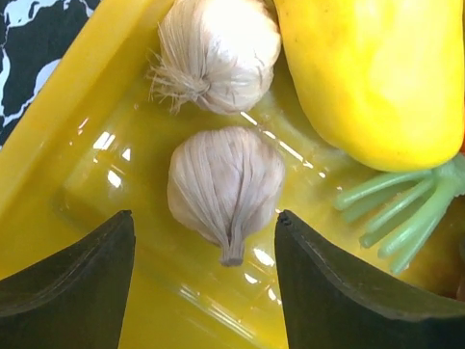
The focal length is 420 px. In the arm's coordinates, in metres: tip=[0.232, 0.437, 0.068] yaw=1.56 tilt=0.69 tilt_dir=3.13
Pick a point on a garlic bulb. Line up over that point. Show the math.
Garlic bulb: at (223, 180)
Where the gripper would land: (187, 210)
Offset right in the image ≈ 0.013 m
Offset up in the image ≈ 0.011 m
Image right, in the arm's axes = (cos(yaw), sin(yaw)) = (cos(1.56), sin(1.56)) = (0.011, 1.000)
Image up, in the arm's axes = (-sin(yaw), cos(yaw)) = (-1.000, 0.011)
Move = offset right * image right + offset up * image up = 0.013 * (0.011, 1.000) + 0.011 * (-1.000, 0.011) = (-0.011, 0.013) m
New position = tip + move = (0.232, 0.437) + (-0.011, 0.013) = (0.221, 0.450) m
Length of the move = sqrt((-0.011)^2 + 0.013^2) = 0.017 m
Already lined up (within 0.02 m)? 0.017 < 0.02, so yes
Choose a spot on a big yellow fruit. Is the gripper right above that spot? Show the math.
Big yellow fruit: at (368, 36)
Where the gripper would land: (187, 210)
Offset right in the image ≈ 0.058 m
Offset up in the image ≈ 0.060 m
Image right, in the arm's axes = (cos(yaw), sin(yaw)) = (cos(1.56), sin(1.56)) = (0.011, 1.000)
Image up, in the arm's axes = (-sin(yaw), cos(yaw)) = (-1.000, 0.011)
Move = offset right * image right + offset up * image up = 0.058 * (0.011, 1.000) + 0.060 * (-1.000, 0.011) = (-0.059, 0.059) m
New position = tip + move = (0.232, 0.437) + (-0.059, 0.059) = (0.173, 0.496) m
Length of the move = sqrt((-0.059)^2 + 0.059^2) = 0.083 m
Lined up (within 0.02 m)? 0.083 >= 0.02, so no
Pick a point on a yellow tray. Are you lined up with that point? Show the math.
Yellow tray: at (45, 171)
Where the gripper would land: (187, 210)
Offset right in the image ≈ -0.048 m
Offset up in the image ≈ 0.016 m
Image right, in the arm's axes = (cos(yaw), sin(yaw)) = (cos(1.56), sin(1.56)) = (0.011, 1.000)
Image up, in the arm's axes = (-sin(yaw), cos(yaw)) = (-1.000, 0.011)
Move = offset right * image right + offset up * image up = -0.048 * (0.011, 1.000) + 0.016 * (-1.000, 0.011) = (-0.017, -0.048) m
New position = tip + move = (0.232, 0.437) + (-0.017, -0.048) = (0.215, 0.389) m
Length of the move = sqrt((-0.017)^2 + (-0.048)^2) = 0.051 m
Lined up (within 0.02 m)? 0.051 >= 0.02, so no
